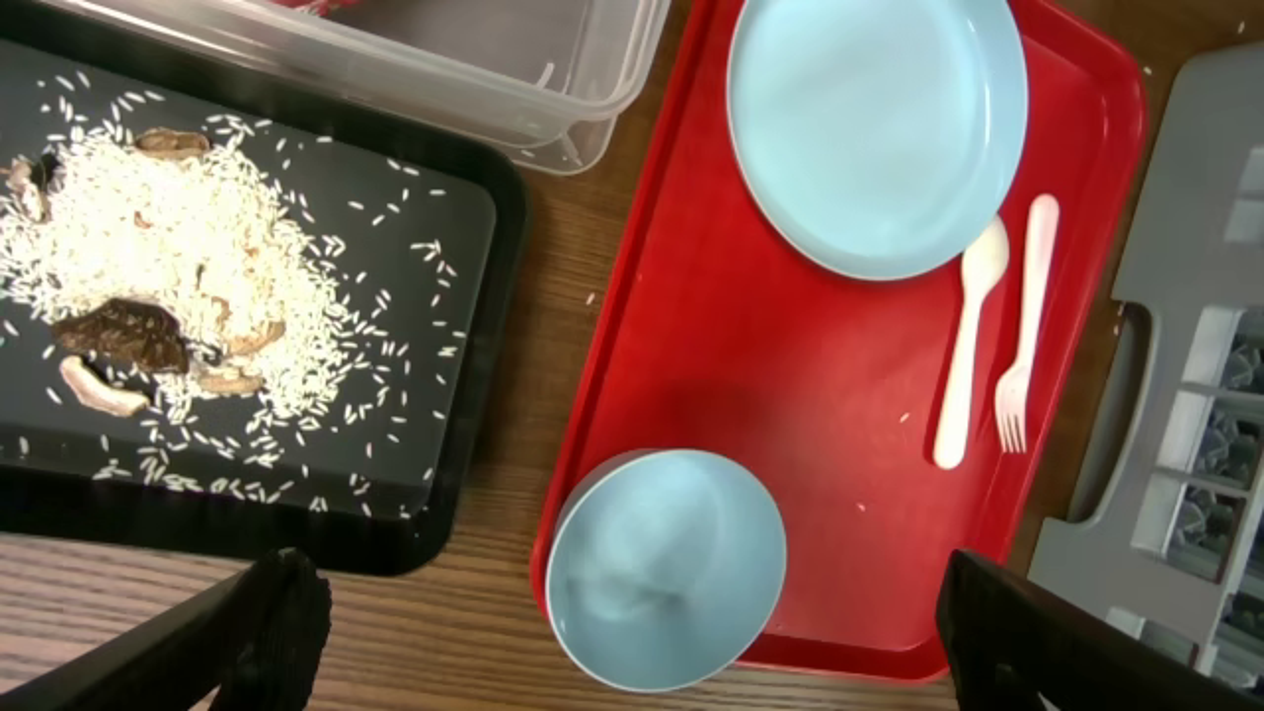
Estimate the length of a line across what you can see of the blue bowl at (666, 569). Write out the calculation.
Real size ≈ 12.1 cm
Edge pixels: (548, 571), (785, 571)
Size in the image = 785 - 548 = 237 px
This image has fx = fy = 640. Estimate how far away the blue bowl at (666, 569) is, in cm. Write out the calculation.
Depth = focal length * real size / size in the image = 640 * 12.1 / 237 = 32.7 cm
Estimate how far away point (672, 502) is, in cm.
34.1
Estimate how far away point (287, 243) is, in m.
0.274
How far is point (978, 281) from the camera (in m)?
0.378
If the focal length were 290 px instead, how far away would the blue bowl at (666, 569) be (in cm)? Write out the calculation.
Depth = focal length * real size / size in the image = 290 * 12.1 / 237 = 14.8 cm
